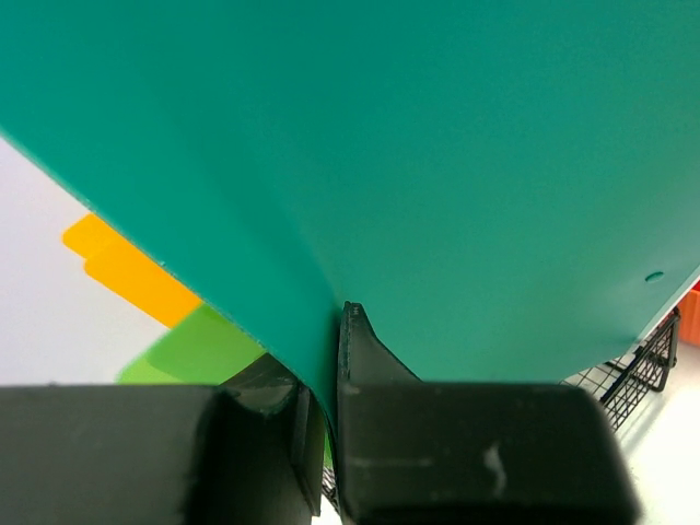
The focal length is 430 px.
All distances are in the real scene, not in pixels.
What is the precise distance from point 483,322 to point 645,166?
8.0cm

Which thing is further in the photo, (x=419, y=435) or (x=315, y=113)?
(x=315, y=113)

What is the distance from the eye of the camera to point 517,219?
0.14m

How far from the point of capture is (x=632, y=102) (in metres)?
0.13

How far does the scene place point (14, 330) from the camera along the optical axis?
1.142 feet

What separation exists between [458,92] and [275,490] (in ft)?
0.32

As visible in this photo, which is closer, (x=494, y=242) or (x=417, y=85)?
(x=417, y=85)

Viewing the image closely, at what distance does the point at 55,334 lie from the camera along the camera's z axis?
36.6cm

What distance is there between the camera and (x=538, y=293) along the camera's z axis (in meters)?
0.18

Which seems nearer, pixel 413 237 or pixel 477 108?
pixel 477 108

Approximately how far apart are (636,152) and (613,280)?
7.3 centimetres

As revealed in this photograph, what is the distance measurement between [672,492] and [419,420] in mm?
393

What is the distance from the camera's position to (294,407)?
7.5 cm

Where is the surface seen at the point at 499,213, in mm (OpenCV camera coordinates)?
(47, -18, 138)

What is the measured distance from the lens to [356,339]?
0.11 meters

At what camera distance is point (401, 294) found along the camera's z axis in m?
0.15

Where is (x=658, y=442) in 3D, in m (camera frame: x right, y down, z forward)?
(0.242, 0.138, 0.334)
